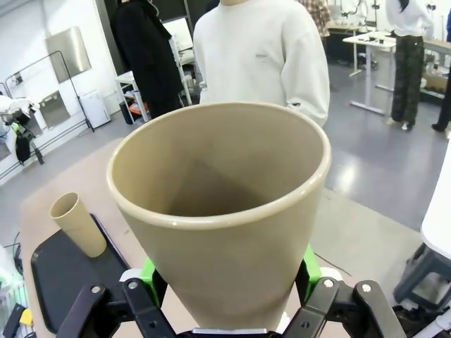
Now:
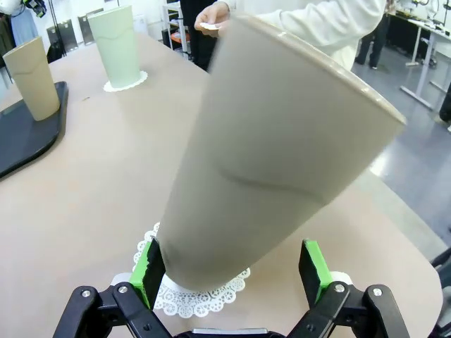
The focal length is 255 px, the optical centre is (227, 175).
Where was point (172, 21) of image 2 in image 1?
[127, 93]
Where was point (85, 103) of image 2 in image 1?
[128, 236]
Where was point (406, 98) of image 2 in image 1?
[358, 112]
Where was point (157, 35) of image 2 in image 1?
[115, 106]
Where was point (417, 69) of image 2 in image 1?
[361, 76]
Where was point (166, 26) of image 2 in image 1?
[122, 99]
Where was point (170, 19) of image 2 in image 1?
[125, 92]
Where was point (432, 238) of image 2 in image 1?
[410, 234]
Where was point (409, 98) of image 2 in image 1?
[361, 111]
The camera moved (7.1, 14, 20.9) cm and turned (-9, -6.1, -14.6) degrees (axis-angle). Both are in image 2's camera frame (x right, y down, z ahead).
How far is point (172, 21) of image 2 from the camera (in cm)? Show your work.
Same point in image 1: (127, 93)
Lens distortion: too large to triangulate
Depth ≈ 287.5 cm
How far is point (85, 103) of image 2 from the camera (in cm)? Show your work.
Same point in image 1: (128, 236)
Lens distortion: too large to triangulate
Depth ≈ 43.3 cm
